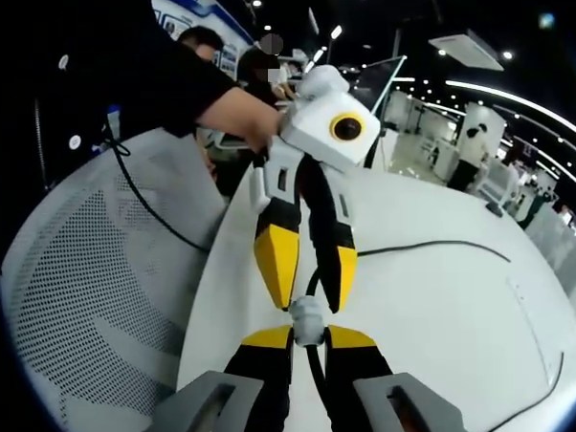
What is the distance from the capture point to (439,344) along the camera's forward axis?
153 mm

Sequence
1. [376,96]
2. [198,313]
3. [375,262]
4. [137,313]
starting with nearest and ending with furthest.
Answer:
[137,313] < [198,313] < [375,262] < [376,96]

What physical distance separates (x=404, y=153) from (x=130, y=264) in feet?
14.828

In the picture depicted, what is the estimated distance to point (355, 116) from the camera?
0.138 m

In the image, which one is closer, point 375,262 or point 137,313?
point 137,313

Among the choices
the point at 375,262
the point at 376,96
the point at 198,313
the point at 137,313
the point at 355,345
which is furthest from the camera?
the point at 376,96

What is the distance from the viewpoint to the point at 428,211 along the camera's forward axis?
415mm

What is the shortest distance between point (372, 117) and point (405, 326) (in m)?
0.223

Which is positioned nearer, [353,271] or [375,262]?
[353,271]

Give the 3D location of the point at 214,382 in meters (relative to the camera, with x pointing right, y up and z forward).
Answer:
(-0.025, -0.053, 0.046)

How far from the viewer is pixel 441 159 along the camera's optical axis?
279.3 cm

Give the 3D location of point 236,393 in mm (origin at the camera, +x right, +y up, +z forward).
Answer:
(-17, -53, 42)

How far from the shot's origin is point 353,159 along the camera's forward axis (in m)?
0.166

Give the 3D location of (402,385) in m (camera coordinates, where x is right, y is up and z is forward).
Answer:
(0.036, -0.054, 0.040)

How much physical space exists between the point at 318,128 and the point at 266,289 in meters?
0.173

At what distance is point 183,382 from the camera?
11.6cm

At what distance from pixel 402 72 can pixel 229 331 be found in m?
5.412

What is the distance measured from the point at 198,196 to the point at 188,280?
12.5 centimetres

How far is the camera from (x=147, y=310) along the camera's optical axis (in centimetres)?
14.8

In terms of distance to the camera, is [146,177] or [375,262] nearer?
[146,177]

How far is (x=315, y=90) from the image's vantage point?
149mm

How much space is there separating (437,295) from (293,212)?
0.249 m

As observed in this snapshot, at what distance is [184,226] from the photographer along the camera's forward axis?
0.780 feet
